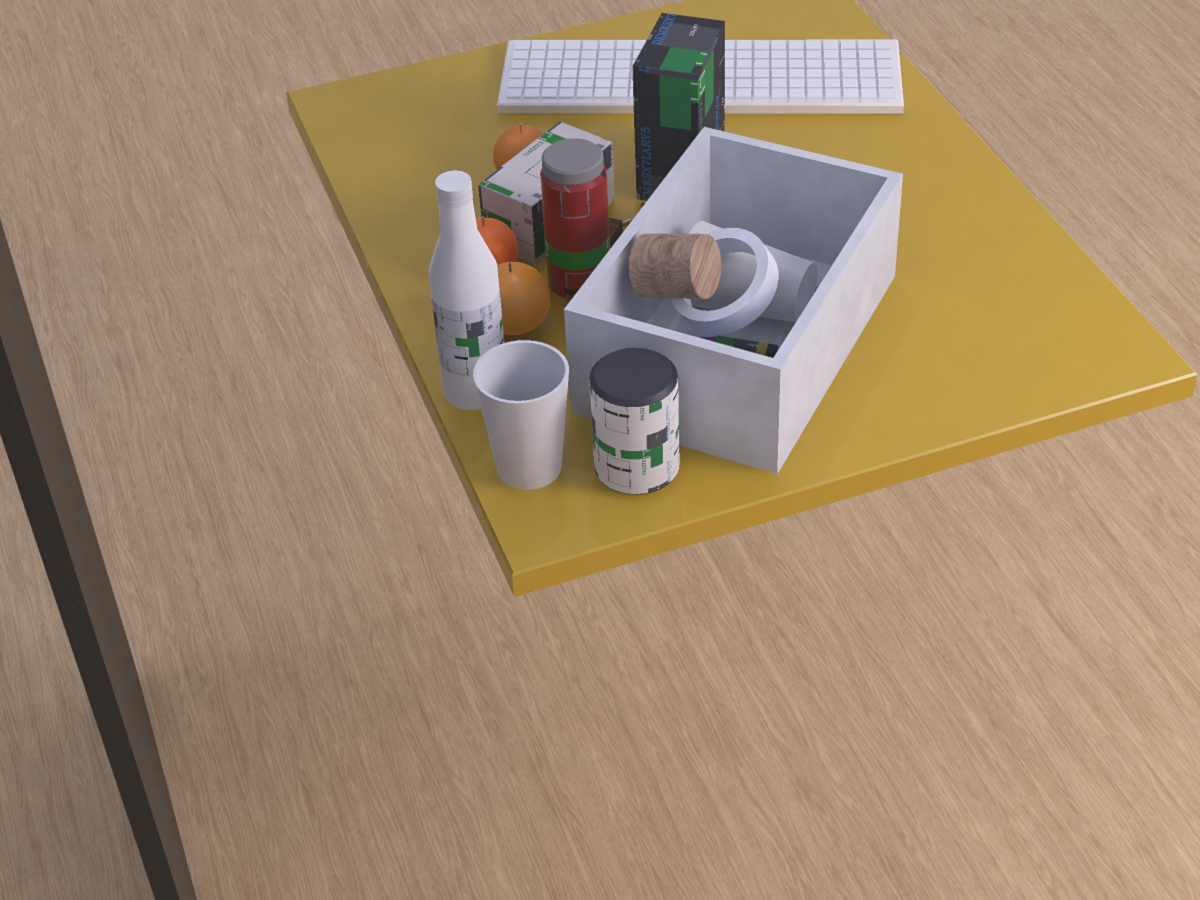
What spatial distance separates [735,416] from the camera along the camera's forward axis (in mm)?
1705

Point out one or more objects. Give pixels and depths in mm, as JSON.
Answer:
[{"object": "box", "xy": [676, 93], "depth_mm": 1926}, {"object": "cylinder", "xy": [675, 266], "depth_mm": 1743}]

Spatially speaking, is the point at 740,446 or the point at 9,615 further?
the point at 9,615

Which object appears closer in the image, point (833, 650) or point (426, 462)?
point (833, 650)

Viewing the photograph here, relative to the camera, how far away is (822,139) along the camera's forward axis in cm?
209.4

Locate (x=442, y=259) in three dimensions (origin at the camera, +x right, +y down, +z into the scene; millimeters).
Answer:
(-135, -163, 1704)

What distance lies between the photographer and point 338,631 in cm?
275.0

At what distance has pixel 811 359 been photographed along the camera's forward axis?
1.726 m

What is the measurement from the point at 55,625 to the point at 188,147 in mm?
1163

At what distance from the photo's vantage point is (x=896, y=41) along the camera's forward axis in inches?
86.67

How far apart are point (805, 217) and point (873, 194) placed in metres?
0.080

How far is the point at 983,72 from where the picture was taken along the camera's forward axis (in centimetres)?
370.5

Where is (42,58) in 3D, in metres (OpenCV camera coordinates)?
(-1.083, -0.760, 3.870)

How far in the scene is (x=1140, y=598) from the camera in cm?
273.7

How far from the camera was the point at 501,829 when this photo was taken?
8.190 ft

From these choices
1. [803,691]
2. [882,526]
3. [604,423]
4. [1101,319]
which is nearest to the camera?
[604,423]

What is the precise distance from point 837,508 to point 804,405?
3.799 ft

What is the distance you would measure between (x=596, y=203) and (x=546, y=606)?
1035 mm
